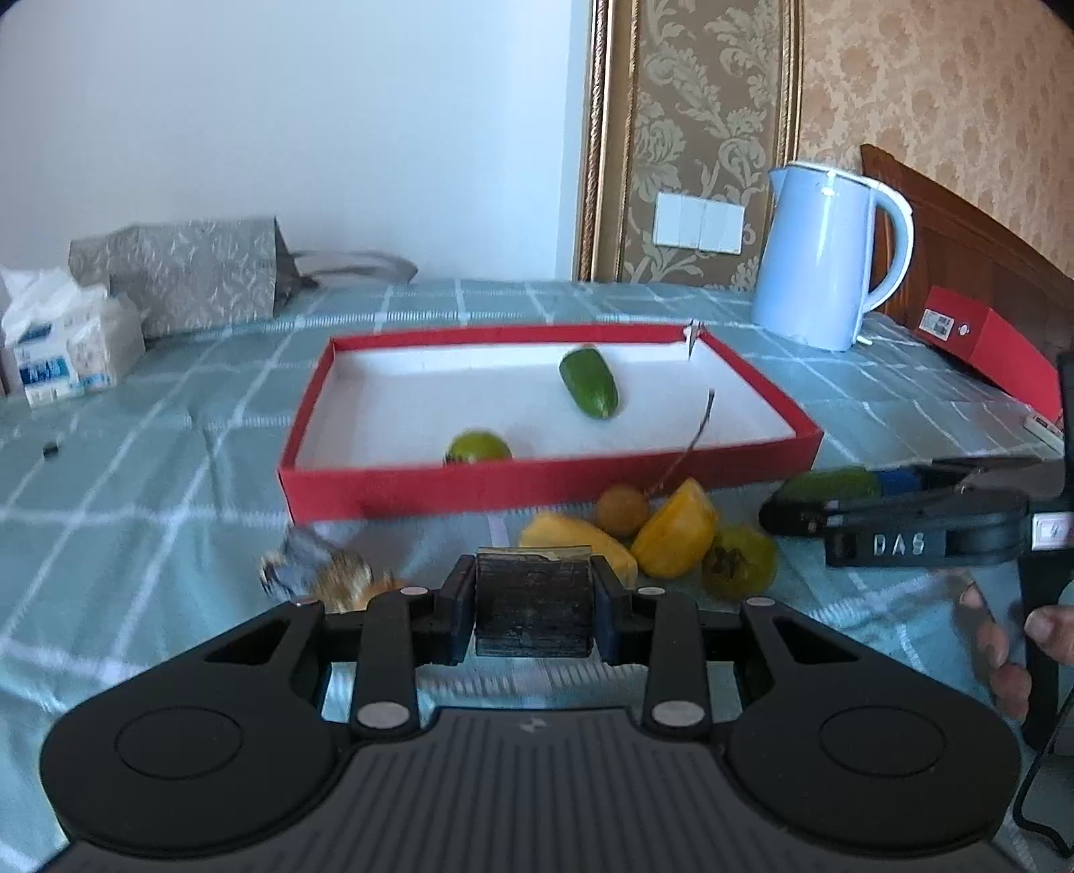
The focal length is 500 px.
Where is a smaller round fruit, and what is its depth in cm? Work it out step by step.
Location: (475, 446)
Endpoints: (450, 446), (507, 446)
Apparent size = 507 - 450 = 57 px
Actual size: about 2.9 cm
Depth = focal length * actual size / apparent size = 500 * 2.9 / 57 = 25.4 cm
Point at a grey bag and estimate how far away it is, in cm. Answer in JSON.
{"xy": [188, 274], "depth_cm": 44.2}
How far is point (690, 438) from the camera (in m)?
0.327
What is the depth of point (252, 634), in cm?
7.8
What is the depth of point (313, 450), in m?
0.279
